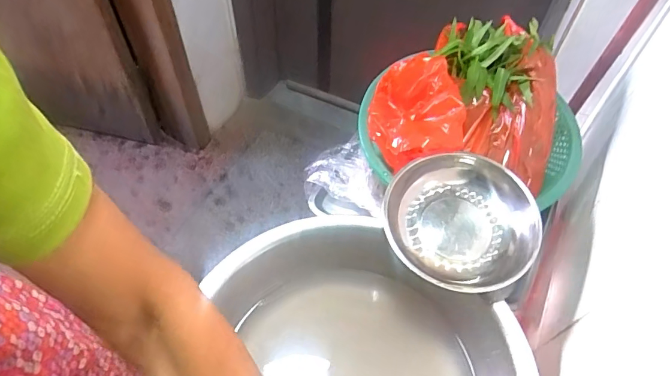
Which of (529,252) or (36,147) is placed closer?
(36,147)

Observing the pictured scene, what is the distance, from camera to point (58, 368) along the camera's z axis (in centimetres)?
42.3

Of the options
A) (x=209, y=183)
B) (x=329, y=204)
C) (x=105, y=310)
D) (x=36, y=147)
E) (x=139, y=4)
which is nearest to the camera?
(x=36, y=147)

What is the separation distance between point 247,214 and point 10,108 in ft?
4.16

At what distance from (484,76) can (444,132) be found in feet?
0.52

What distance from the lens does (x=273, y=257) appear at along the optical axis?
652 mm

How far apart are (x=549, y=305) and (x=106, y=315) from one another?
618 mm

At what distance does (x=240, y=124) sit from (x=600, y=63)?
128.9 centimetres

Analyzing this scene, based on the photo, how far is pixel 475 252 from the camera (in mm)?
612

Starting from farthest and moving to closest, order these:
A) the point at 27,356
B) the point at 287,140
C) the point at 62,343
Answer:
the point at 287,140, the point at 62,343, the point at 27,356

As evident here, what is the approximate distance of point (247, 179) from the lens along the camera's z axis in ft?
5.03

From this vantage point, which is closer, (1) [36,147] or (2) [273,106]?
(1) [36,147]

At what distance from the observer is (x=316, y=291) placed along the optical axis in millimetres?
684

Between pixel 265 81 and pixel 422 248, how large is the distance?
4.450 feet

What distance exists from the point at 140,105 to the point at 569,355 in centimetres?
141.3

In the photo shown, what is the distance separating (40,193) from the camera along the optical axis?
0.20 m

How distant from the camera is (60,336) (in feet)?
1.44

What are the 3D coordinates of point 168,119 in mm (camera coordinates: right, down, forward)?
(-571, -236, 1524)

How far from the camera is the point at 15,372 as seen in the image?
37.1cm

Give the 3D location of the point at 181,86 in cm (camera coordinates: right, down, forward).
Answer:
(-49.1, -32.6, 142.3)

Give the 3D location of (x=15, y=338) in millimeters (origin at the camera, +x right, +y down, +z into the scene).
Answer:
(-270, 127, 374)

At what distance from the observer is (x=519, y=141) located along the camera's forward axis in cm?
70.6

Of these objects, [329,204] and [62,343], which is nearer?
[62,343]
